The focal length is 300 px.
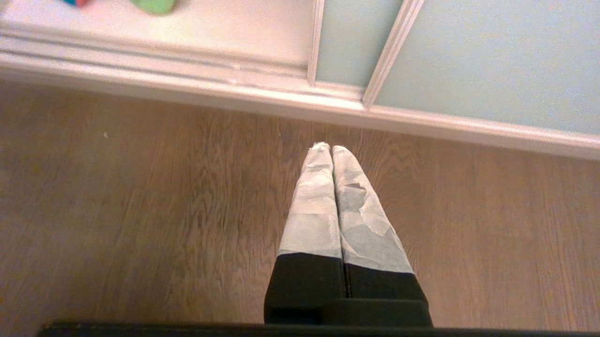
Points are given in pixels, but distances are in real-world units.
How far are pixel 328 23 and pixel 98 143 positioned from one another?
613 millimetres

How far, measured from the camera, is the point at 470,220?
72.4cm

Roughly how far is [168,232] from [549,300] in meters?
0.88

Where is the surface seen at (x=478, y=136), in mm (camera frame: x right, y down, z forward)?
(439, -86, 742)

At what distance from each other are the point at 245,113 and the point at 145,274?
43.8 centimetres

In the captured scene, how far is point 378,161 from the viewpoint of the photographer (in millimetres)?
750

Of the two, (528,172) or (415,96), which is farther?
(528,172)

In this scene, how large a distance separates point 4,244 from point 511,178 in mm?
1203

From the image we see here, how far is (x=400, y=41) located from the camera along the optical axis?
1.554 ft

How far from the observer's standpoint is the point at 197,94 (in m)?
0.73

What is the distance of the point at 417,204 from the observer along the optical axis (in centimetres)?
72.6

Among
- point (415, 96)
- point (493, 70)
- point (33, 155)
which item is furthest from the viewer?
point (33, 155)

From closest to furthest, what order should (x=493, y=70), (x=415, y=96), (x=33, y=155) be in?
1. (x=493, y=70)
2. (x=415, y=96)
3. (x=33, y=155)

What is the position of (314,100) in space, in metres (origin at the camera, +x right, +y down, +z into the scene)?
(0.030, -0.164, 0.703)

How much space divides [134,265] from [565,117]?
97.9 cm

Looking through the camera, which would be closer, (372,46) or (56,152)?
(372,46)

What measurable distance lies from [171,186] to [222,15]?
441mm

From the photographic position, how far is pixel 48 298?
2.057 ft

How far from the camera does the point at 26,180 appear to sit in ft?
2.28

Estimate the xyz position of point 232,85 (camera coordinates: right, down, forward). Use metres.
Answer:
(-0.163, -0.200, 0.705)

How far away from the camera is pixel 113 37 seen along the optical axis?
71.5cm

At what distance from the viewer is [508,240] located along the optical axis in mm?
716

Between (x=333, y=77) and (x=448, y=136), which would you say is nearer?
(x=333, y=77)
